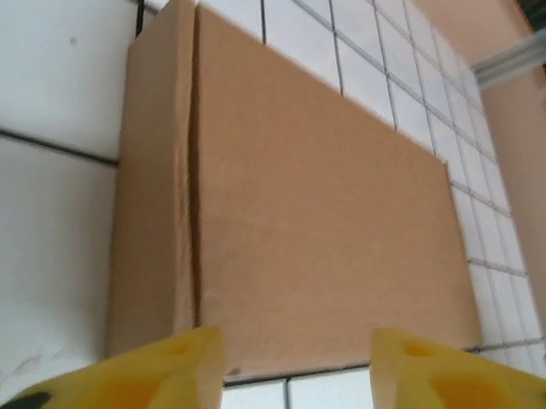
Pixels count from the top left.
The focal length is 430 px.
Q1. Need to know the nearer one: the spot at (518, 166) or the spot at (35, 192).
[a] the spot at (518, 166)
[b] the spot at (35, 192)
A1. b

Q2. Kindly provide the distance between the spot at (402, 10) and the spot at (14, 252).
[a] 48.7in
[b] 15.8in
[c] 23.0in
[d] 33.5in
A2. c

Q3. How much greater is the camera distance to the spot at (14, 252) than to the spot at (172, 404)?
[a] 3.8in
[b] 8.1in
A3. a

Q4. The spot at (437, 22) or the spot at (394, 387), farther from camera?
[a] the spot at (437, 22)
[b] the spot at (394, 387)
A4. a

Q5. Distance between the spot at (172, 404) and the spot at (35, 192) please
[a] 5.4in
[b] 8.2in
A5. a

Q6. How far from the camera would you say the spot at (402, 10) is?
[a] 14.7in
[b] 23.1in
A6. b

Q7. How far apart, point to point, are the spot at (437, 22) and the spot at (394, 387)?
[a] 14.7in
[b] 31.2in
A7. b

